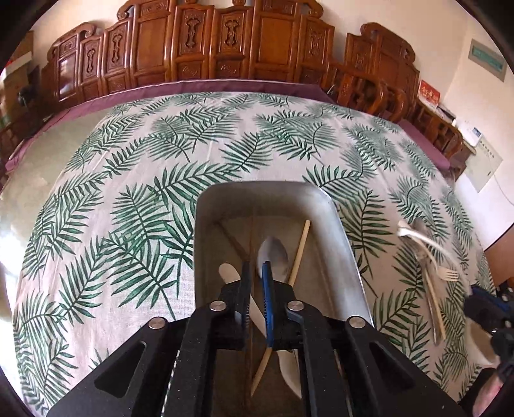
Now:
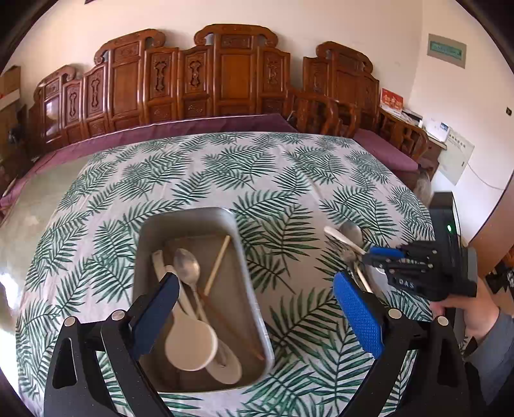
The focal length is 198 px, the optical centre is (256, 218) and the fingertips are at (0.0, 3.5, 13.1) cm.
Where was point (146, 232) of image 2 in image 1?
[204, 206]
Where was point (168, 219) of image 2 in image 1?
[237, 190]
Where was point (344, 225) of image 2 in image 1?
[417, 221]
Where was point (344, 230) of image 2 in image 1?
[417, 227]
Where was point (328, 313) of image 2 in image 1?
[403, 319]
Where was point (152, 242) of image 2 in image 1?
[208, 221]
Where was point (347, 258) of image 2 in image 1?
[421, 260]
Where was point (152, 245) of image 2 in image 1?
[207, 225]
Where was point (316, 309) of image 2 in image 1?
[394, 314]
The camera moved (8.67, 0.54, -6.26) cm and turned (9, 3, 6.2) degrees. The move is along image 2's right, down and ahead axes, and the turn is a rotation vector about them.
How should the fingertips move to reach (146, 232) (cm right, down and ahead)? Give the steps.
Same point in image 1: (204, 206)
Lens distortion: too large to triangulate
Depth by eye ≈ 22.2 cm
Right of the camera ≈ -13.9 cm
Down from the camera ≈ 1.8 cm
From the fingertips = (right, down, depth) − fingertips = (-13.9, 1.8, 22.2) − (0.0, 3.5, 13.1) = (-13.9, -1.7, 9.1) cm
Between the fingers? no
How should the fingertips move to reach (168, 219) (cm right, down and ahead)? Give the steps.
Same point in image 1: (237, 190)
Lens distortion: too large to triangulate
Depth by eye ≈ 24.2 cm
Right of the camera ≈ -11.5 cm
Down from the camera ≈ 0.2 cm
From the fingertips = (right, down, depth) − fingertips = (-11.5, 0.2, 24.2) − (0.0, 3.5, 13.1) = (-11.5, -3.3, 11.1) cm
Between the fingers? no
